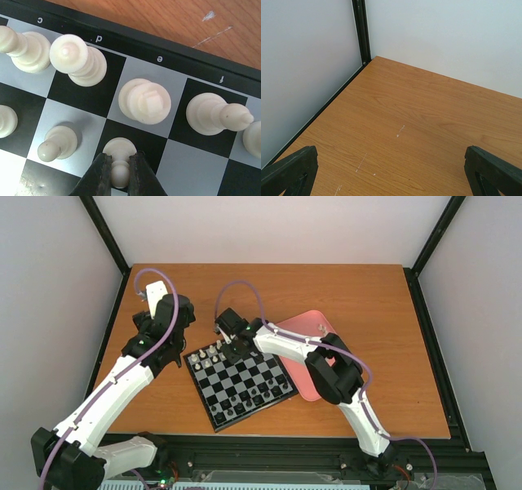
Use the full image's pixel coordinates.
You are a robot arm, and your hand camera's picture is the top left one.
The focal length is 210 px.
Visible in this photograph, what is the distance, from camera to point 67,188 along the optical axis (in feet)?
0.338

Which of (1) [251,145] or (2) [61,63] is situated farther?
(1) [251,145]

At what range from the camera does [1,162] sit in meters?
0.102

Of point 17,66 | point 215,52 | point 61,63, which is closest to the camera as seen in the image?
point 61,63

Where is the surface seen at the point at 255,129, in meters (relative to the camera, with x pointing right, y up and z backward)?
(0.058, -0.014, -0.100)

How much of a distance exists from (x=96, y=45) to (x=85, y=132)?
44 millimetres

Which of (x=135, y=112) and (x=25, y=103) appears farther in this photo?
(x=25, y=103)

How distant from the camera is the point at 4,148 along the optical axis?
10.2 centimetres

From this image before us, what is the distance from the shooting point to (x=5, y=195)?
0.334 feet

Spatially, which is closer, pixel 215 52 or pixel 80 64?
pixel 80 64

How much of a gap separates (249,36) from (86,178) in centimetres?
11.8

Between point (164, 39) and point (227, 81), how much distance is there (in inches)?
1.46

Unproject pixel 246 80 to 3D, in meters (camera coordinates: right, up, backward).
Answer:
(0.057, 0.009, -0.106)

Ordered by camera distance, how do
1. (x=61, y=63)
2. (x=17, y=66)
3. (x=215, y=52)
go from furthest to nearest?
(x=215, y=52), (x=17, y=66), (x=61, y=63)

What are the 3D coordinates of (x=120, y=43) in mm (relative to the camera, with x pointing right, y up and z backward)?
(-5, 27, -103)

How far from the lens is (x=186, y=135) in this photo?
105mm

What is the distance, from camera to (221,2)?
12.2cm

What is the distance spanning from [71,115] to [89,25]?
0.150 ft

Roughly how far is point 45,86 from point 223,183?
10.0cm

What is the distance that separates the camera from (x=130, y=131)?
0.104 meters

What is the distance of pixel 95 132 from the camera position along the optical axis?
0.103 metres

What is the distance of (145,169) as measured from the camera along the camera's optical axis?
73 mm
